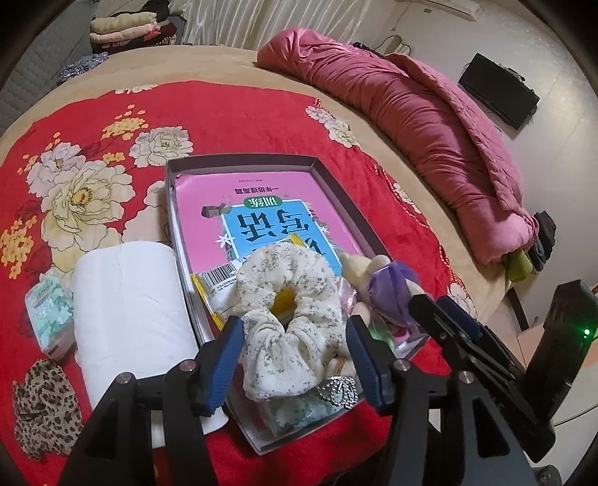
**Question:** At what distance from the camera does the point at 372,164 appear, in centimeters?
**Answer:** Somewhere near 45 cm.

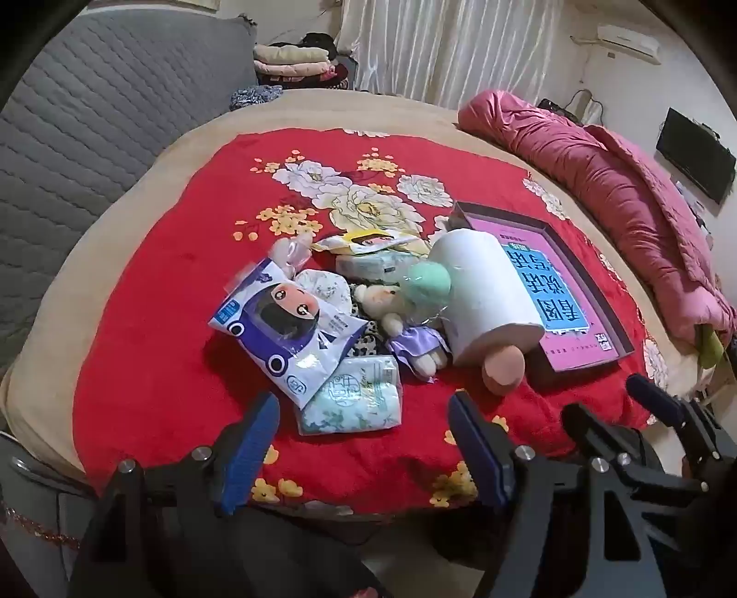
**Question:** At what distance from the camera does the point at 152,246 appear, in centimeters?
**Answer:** Somewhere near 29 cm.

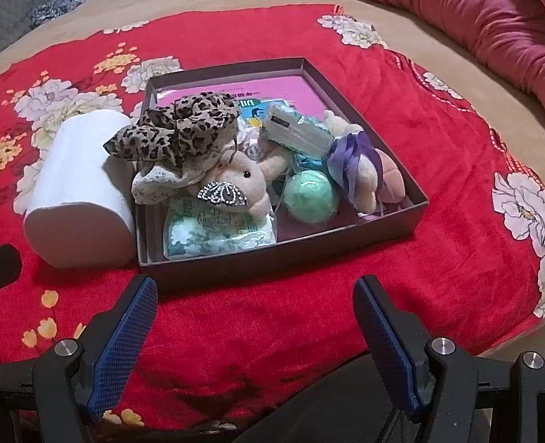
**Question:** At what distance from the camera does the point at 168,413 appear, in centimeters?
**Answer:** Somewhere near 21 cm.

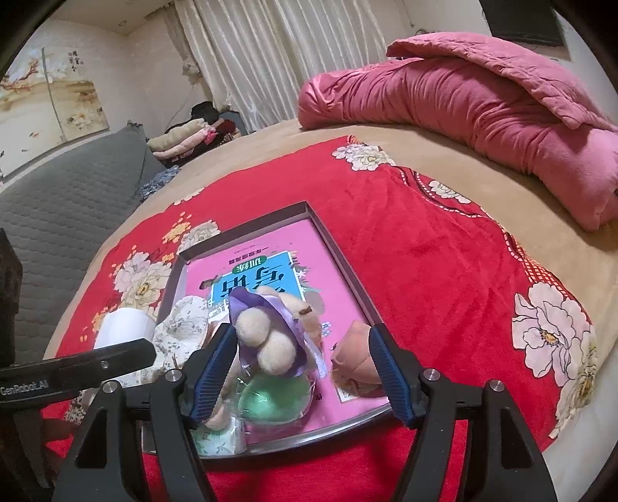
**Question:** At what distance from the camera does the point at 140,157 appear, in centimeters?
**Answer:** Somewhere near 130 cm.

